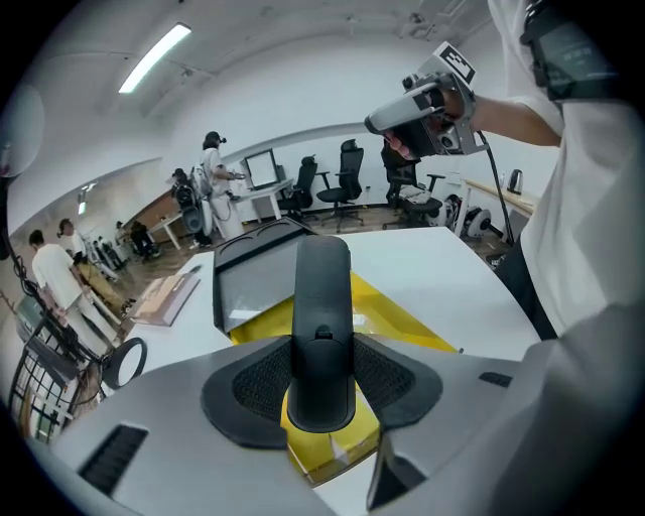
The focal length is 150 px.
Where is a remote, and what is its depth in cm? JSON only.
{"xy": [323, 291], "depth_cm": 10.7}
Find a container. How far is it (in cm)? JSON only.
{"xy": [253, 287], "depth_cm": 21.8}
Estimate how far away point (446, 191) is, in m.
2.191
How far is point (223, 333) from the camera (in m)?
0.157
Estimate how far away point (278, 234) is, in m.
0.318
